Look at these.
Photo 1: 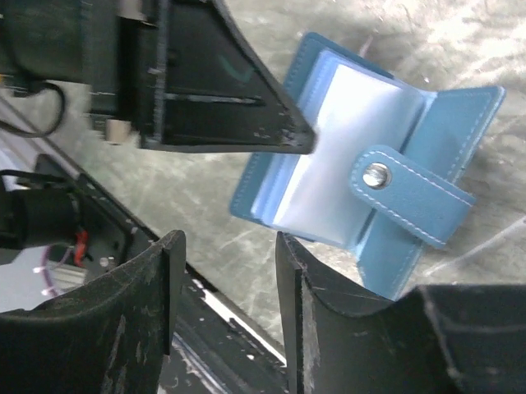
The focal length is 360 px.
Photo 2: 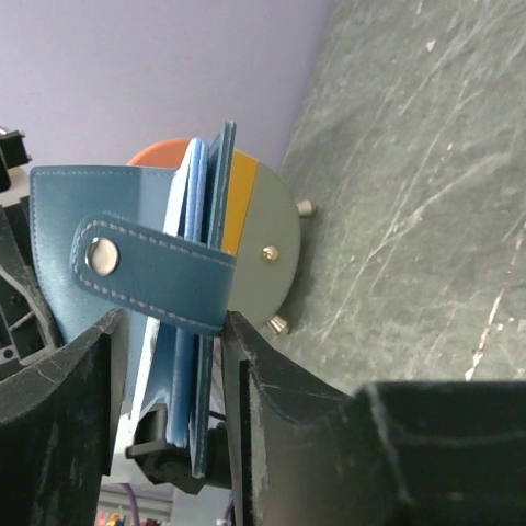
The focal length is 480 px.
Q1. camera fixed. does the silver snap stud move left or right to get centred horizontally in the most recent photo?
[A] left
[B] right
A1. B

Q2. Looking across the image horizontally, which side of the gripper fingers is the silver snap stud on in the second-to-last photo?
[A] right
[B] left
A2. A

